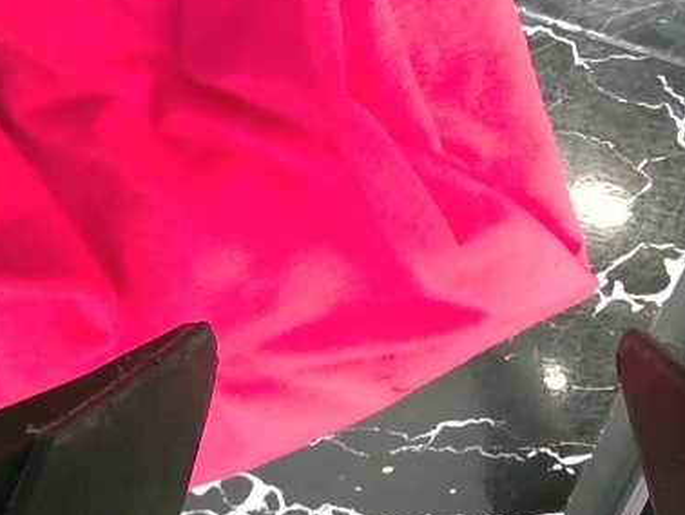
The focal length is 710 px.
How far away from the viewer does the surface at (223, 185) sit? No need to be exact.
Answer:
19cm
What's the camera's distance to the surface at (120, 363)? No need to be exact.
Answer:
12cm
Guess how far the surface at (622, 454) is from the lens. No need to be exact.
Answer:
28cm
